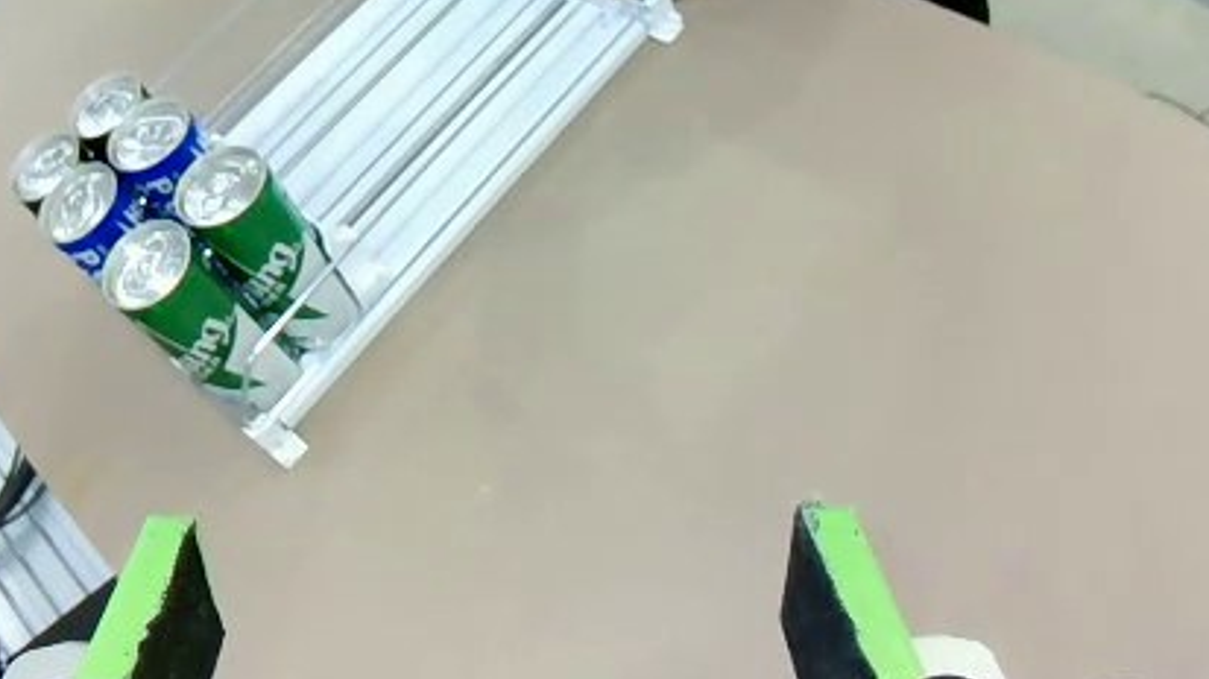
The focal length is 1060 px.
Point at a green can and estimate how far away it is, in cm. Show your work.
Position in the image: (232, 200)
Edges: (234, 277), (305, 220)
Size in pixels = sqrt((305 - 234)**2 + (277 - 220)**2) = 91 px
Real size ~ 4.8 cm
Depth = focal length * real size / size in pixels = 1060 * 4.8 / 91 = 55.9 cm
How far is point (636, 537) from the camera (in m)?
0.511
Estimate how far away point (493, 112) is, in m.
0.691
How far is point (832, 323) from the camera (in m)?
0.548
